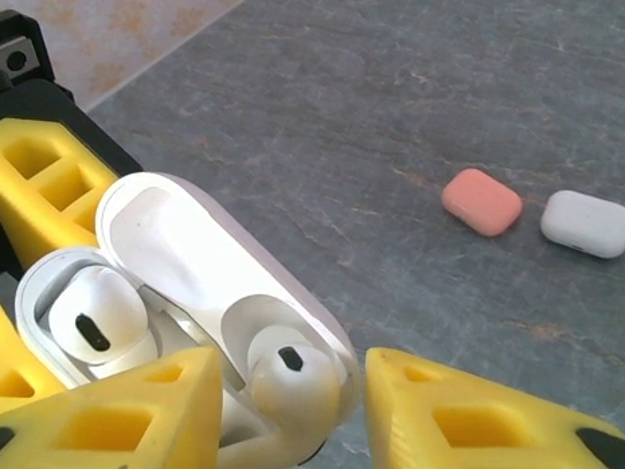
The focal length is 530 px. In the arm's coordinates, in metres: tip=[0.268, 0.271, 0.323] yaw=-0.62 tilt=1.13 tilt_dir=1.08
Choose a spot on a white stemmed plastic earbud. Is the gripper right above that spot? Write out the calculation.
White stemmed plastic earbud: at (98, 316)
Going straight down, the gripper lands at: (292, 371)
Error right in the picture ~ -0.028 m
Error up in the picture ~ 0.005 m
Picture right, in the arm's axes = (cos(yaw), sin(yaw)) = (cos(-0.62), sin(-0.62)) = (0.814, -0.581)
Picture up, in the arm's axes = (-sin(yaw), cos(yaw)) = (0.581, 0.814)
Move = error right * picture right + error up * picture up = -0.028 * (0.814, -0.581) + 0.005 * (0.581, 0.814) = (-0.020, 0.020) m
Target = tip + move = (0.268, 0.271) + (-0.020, 0.020) = (0.248, 0.291) m
Distance to move = sqrt((-0.020)**2 + 0.020**2) = 0.028 m
Lined up (within 0.02 m)? 0.028 >= 0.02, so no
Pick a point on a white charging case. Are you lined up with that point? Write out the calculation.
White charging case: at (588, 225)
Going straight down, the gripper lands at: (292, 371)
Error right in the picture ~ 0.152 m
Error up in the picture ~ 0.180 m
Picture right, in the arm's axes = (cos(yaw), sin(yaw)) = (cos(-0.62), sin(-0.62)) = (0.814, -0.581)
Picture up, in the arm's axes = (-sin(yaw), cos(yaw)) = (0.581, 0.814)
Move = error right * picture right + error up * picture up = 0.152 * (0.814, -0.581) + 0.180 * (0.581, 0.814) = (0.228, 0.058) m
Target = tip + move = (0.268, 0.271) + (0.228, 0.058) = (0.496, 0.329) m
Distance to move = sqrt(0.228**2 + 0.058**2) = 0.235 m
Lined up (within 0.02 m)? 0.235 >= 0.02, so no
